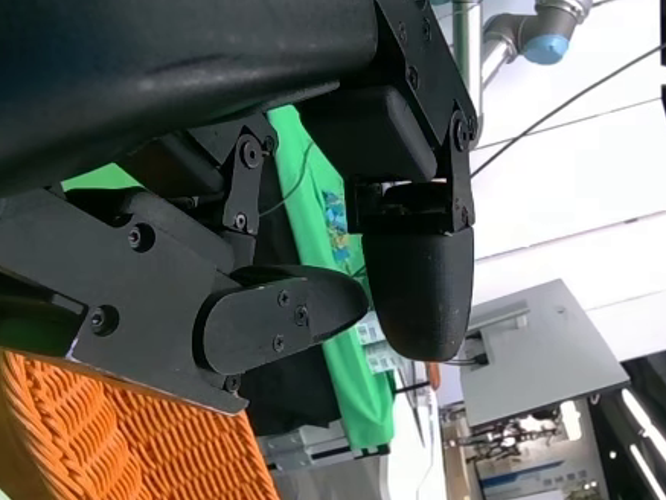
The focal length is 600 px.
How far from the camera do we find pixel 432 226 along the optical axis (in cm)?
13.1

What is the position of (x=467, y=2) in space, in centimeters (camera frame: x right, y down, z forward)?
(30.2, -55.9, 129.3)

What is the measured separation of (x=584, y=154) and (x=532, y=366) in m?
0.871

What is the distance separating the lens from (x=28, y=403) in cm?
27.6

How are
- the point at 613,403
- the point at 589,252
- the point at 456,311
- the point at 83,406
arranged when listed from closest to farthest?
the point at 456,311 < the point at 83,406 < the point at 589,252 < the point at 613,403

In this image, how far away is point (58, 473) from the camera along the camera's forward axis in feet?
0.912

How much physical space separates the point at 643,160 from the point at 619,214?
191 millimetres

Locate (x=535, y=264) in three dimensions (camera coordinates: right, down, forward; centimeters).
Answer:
(67.1, 4.8, 191.9)

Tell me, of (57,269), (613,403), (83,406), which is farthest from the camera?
(613,403)

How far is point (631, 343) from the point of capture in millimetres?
2104

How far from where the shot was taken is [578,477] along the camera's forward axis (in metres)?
4.400

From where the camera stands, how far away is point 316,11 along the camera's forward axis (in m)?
0.083

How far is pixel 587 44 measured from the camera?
172.3 cm

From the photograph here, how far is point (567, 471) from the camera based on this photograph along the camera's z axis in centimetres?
440.8

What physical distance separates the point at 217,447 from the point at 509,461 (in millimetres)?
4466

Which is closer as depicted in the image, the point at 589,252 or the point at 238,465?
the point at 238,465

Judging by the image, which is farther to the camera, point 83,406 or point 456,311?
point 83,406

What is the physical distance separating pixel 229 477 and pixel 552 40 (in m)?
1.388

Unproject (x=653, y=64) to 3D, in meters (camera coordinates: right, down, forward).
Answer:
(1.001, -0.579, 1.741)

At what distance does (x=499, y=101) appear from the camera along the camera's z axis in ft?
5.937

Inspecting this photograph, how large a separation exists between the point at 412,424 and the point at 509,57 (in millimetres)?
996

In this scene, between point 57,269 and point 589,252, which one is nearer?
point 57,269

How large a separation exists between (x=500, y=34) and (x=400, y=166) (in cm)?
157.8
